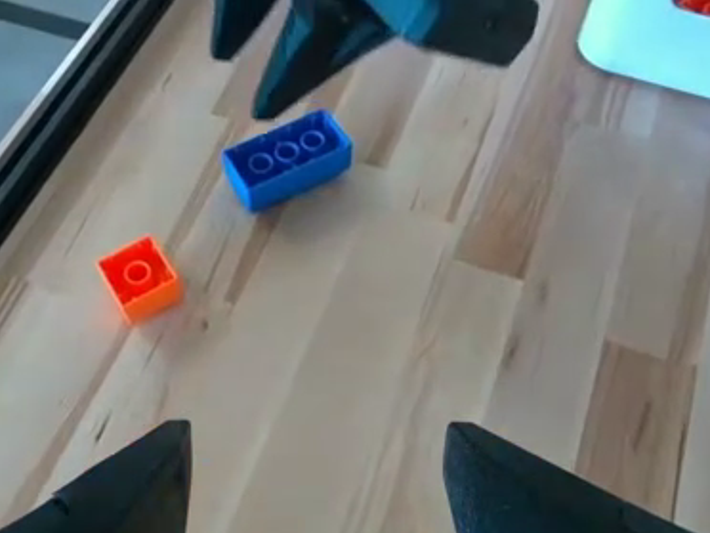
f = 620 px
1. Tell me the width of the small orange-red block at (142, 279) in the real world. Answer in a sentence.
It's about 3.2 centimetres across.
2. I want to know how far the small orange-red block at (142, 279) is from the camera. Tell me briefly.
Close to 31.7 centimetres.
